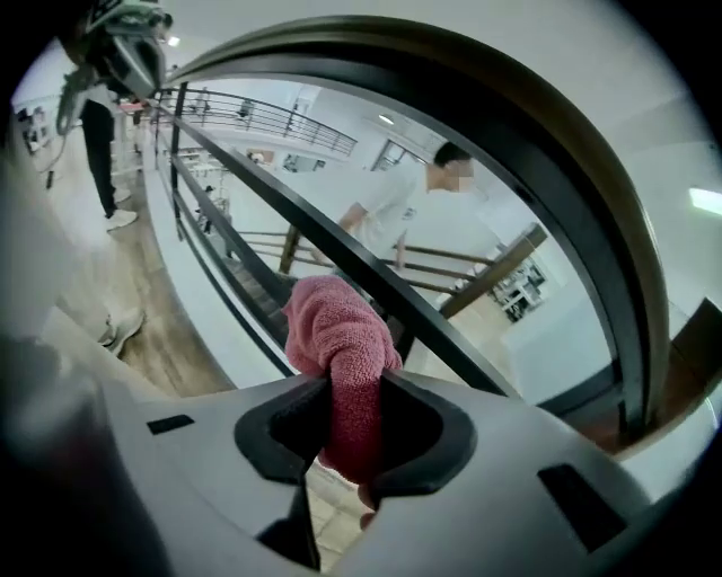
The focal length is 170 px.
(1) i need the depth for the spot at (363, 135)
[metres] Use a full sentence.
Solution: The spot at (363, 135) appears at a camera distance of 6.430 metres.
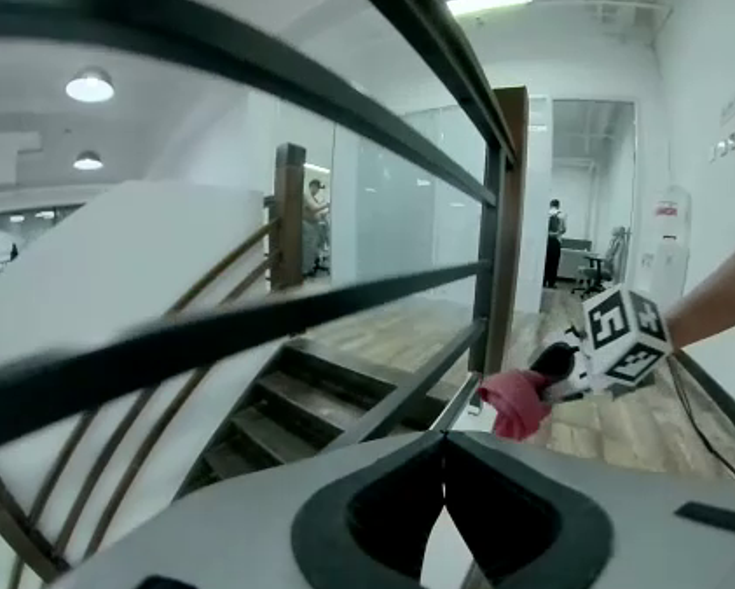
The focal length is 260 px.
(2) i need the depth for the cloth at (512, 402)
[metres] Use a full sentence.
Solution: The cloth at (512, 402) appears at a camera distance of 0.266 metres.
